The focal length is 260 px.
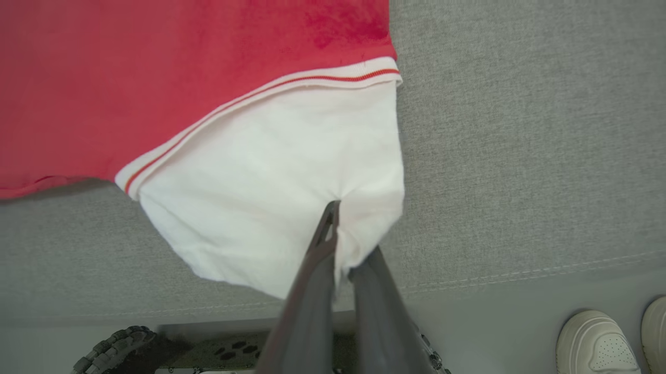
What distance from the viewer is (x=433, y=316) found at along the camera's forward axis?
154 millimetres

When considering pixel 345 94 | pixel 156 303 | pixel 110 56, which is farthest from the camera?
pixel 156 303

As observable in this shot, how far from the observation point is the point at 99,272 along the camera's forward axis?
174mm

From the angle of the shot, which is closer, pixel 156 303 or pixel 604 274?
pixel 604 274

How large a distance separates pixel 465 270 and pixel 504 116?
0.09 metres

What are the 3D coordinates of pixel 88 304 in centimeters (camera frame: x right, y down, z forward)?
(-17.7, 8.7, 17.9)

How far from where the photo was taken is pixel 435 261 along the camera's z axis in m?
0.15

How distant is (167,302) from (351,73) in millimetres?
187

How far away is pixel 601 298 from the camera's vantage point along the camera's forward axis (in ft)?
0.47

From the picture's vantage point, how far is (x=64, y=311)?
0.18 meters

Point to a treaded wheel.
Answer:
(111, 349)

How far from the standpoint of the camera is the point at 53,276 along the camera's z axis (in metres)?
0.18

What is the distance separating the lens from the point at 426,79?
5.69 inches

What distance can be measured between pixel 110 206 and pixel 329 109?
16.1cm

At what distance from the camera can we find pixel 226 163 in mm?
127

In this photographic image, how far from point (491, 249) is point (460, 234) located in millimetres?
19

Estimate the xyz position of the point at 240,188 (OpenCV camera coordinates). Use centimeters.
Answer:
(-4.5, 0.2, 12.7)
